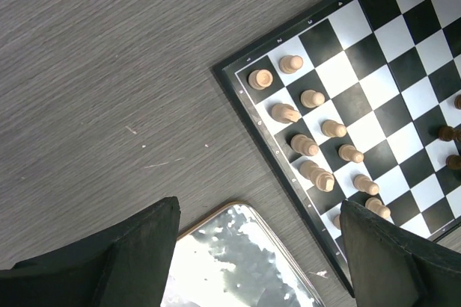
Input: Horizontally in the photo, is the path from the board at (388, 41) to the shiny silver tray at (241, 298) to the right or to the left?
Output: left
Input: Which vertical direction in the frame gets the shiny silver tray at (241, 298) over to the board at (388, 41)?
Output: up
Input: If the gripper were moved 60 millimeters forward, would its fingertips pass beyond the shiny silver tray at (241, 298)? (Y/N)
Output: Y
